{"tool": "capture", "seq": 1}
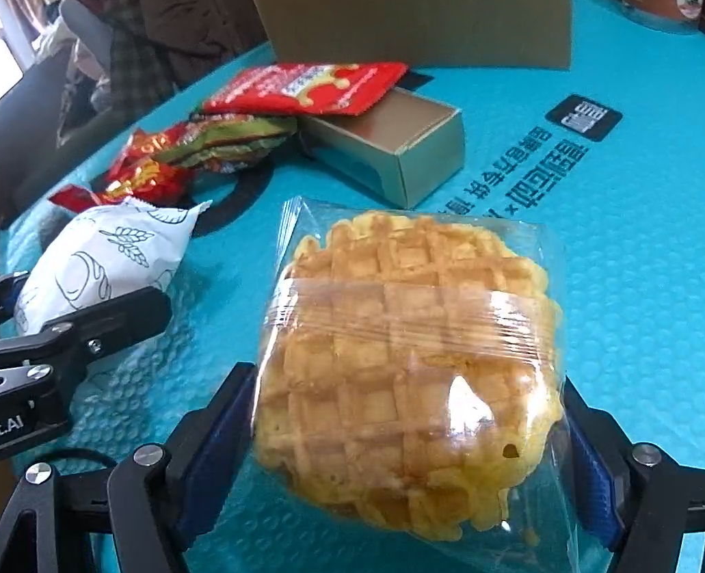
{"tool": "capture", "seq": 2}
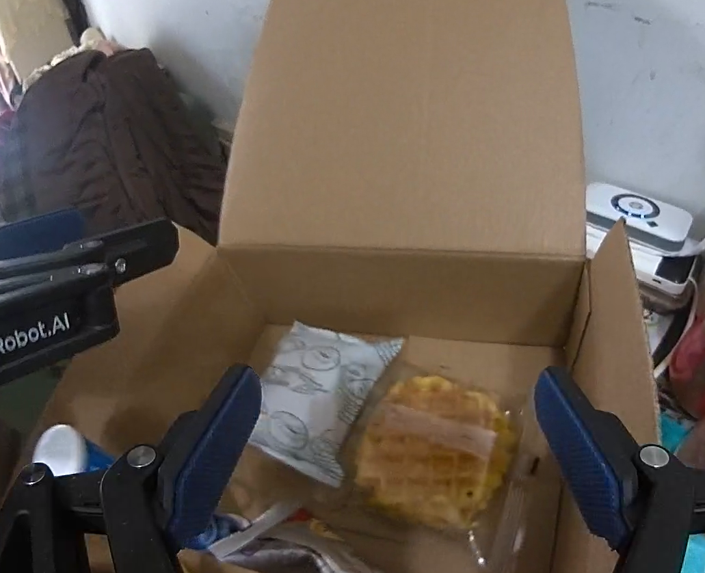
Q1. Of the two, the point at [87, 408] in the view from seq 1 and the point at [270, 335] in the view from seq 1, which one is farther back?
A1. That would be the point at [87, 408] in the view from seq 1.

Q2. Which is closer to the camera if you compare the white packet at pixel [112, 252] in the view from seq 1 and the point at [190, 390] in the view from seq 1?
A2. The white packet at pixel [112, 252] in the view from seq 1 is nearer the lens.

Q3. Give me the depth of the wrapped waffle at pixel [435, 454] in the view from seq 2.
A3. Close to 19.9 cm.

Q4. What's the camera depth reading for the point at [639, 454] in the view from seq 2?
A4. About 6.5 cm from the camera.

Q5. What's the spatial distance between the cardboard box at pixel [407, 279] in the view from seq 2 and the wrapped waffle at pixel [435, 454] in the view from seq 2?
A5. Roughly 9.9 cm in a straight line.

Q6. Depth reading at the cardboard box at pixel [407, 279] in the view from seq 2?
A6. Roughly 24.1 cm.

